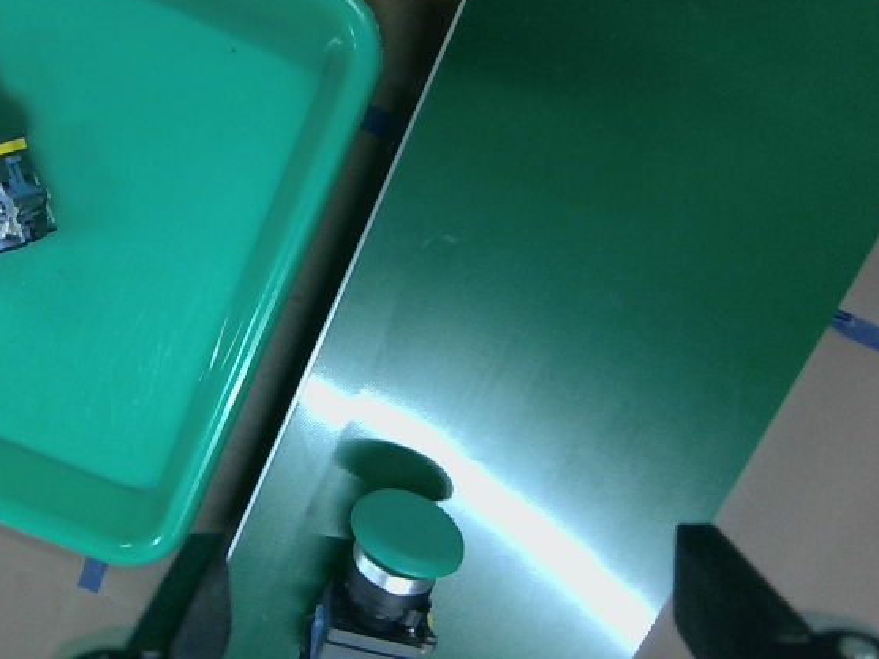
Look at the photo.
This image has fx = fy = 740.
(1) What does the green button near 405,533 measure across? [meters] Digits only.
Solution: 0.039
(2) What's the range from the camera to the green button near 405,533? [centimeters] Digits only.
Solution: 24.3
